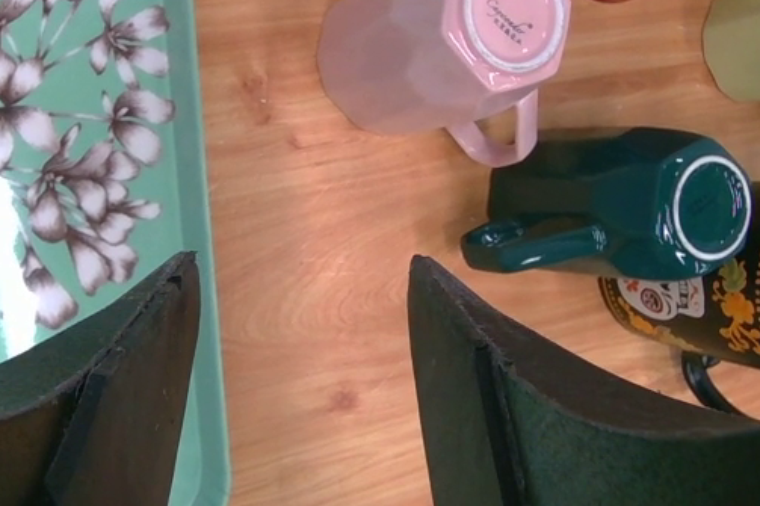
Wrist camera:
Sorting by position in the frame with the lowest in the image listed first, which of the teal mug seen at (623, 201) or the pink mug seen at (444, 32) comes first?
the teal mug
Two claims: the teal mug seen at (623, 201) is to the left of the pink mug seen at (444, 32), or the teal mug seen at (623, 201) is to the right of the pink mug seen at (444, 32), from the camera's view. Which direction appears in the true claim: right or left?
right
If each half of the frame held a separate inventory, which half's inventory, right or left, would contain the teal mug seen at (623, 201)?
right
